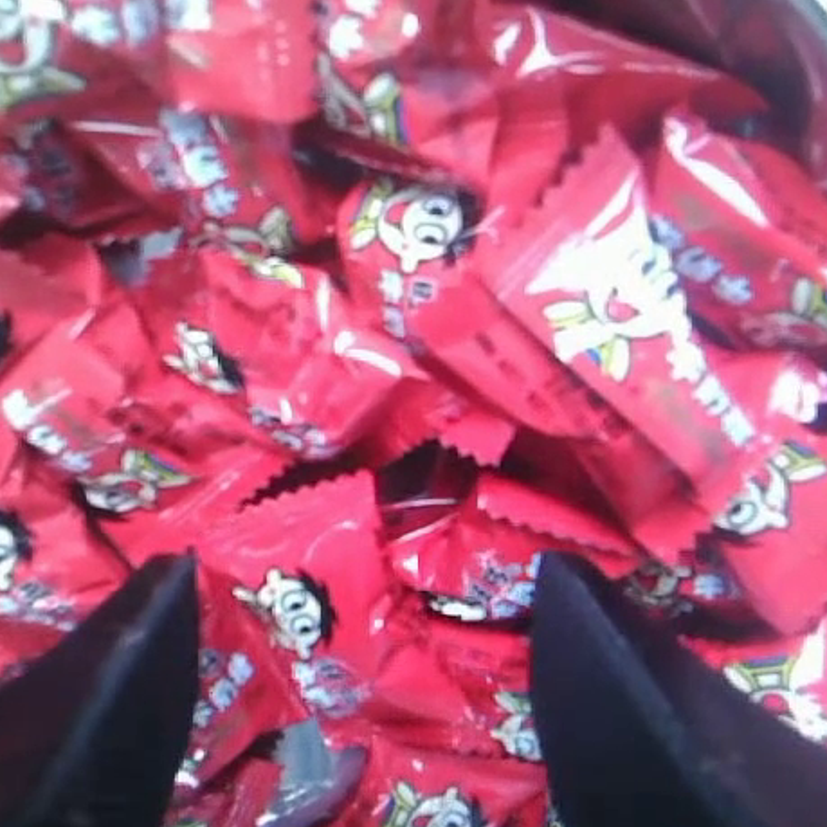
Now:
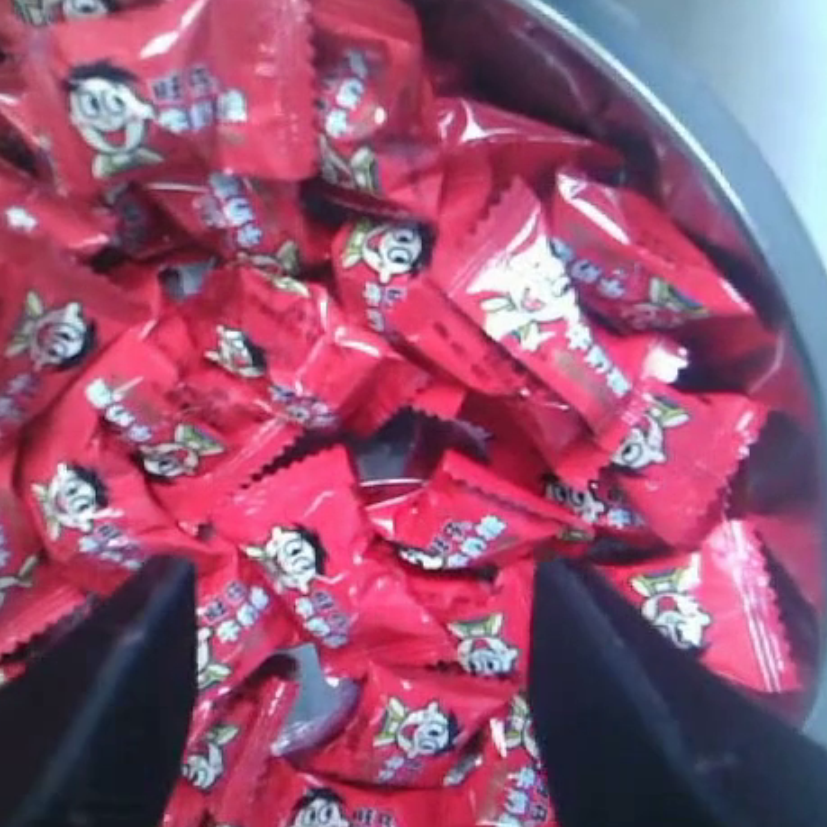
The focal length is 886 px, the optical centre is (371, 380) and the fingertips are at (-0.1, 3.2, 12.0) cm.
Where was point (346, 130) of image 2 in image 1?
[360, 48]
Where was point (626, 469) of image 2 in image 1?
[732, 535]
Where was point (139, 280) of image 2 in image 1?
[68, 258]
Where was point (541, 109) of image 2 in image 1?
[642, 24]
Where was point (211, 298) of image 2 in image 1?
[166, 287]
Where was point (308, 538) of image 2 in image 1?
[312, 589]
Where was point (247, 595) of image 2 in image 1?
[225, 666]
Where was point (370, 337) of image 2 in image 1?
[386, 346]
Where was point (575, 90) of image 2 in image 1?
out of view
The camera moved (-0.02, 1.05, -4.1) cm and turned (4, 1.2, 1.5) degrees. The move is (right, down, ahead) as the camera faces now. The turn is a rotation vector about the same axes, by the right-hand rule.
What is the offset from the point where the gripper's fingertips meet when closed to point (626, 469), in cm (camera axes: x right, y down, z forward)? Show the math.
Same point in image 1: (732, 535)
Lens distortion: small
Corrected for the turn = (732, 535) rotated by (-4, -1.2, -1.5) degrees = (720, 589)
Parallax in y = 589 − 469 = 120 px
Pixels from centre = 589 − 380 = 209 px
Depth = (focal length × move down − pixels from centre × move ahead) / parallax = (886 × 1.05 − 209 × (-4.1)) / 120 = (930.3 − (-856.9)) / 120 = 1787.2 / 120 = 14.9 cm
Right of the camera = (x − centre x) × depth / focal length = (626 − 371) × 14.9 / 886 = 4.3 cm
Down from the camera = (y − centre y) × depth / focal length = (469 − 380) × 14.9 / 886 = 1.5 cm
Offset = (right, down, depth) − fingertips = (4.3, 1.5, 14.9) − (-0.1, 3.2, 12.0) = (4.4, -1.7, 2.9) cm
Would the fingertips close on that exact spot? no
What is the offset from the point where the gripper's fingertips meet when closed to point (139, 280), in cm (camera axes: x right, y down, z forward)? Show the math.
Same point in image 1: (68, 258)
Lens distortion: small
Corrected for the turn = (68, 258) rotated by (-4, -1.2, -1.5) degrees = (47, 328)
Parallax in x = 47 − 139 = -92 px
Pixels from centre = 47 − 371 = -324 px
Depth = (focal length × move right − pixels from centre × move ahead) / parallax = (886 × (-0.02) − (-324) × (-4.1)) / (-92) = (-17.72 − 1328.4) / (-92) = -1346.12 / (-92) = 14.6 cm
Right of the camera = (x − centre x) × depth / focal length = (139 − 371) × 14.6 / 886 = -3.8 cm
Down from the camera = (y − centre y) × depth / focal length = (280 − 380) × 14.6 / 886 = -1.6 cm
Offset = (right, down, depth) − fingertips = (-3.8, -1.6, 14.6) − (-0.1, 3.2, 12.0) = (-3.7, -4.8, 2.6) cm
Would the fingertips close on that exact spot? no
